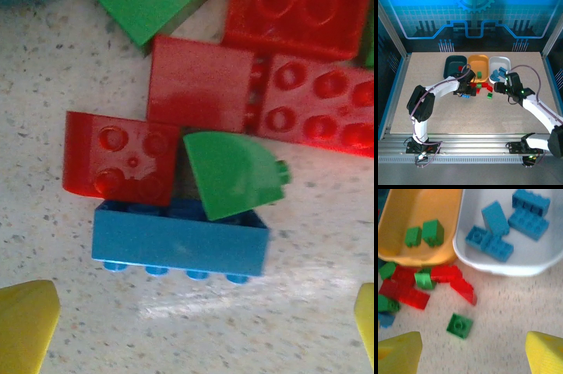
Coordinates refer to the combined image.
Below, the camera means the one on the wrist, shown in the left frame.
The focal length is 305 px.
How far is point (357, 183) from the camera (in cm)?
14.1
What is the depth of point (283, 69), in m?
0.112
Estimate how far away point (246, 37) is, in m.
0.107
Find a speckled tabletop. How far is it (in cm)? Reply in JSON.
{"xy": [15, 85], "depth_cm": 12.5}
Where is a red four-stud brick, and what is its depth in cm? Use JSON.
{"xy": [121, 159], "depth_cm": 11.4}
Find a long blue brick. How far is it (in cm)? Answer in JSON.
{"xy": [180, 242], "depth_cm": 10.9}
